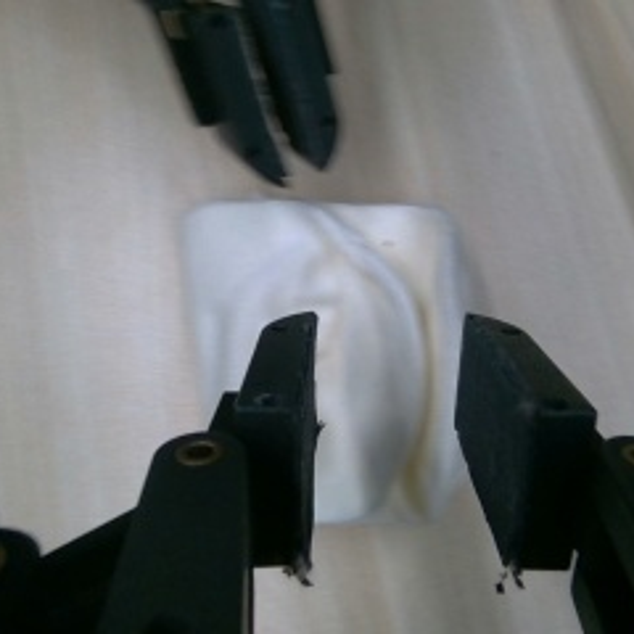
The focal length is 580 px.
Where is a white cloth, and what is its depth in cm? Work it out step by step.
Pixel: (363, 265)
Edge pixels: (326, 204), (326, 521)
Size in pixels = 521 − 204 = 317 px
Actual size ≈ 7.9 cm
Depth = focal length × actual size ÷ size in pixels = 580 × 7.9 ÷ 317 = 14.5 cm
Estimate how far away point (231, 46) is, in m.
0.11
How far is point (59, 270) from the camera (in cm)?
17.7
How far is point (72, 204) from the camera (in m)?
0.18
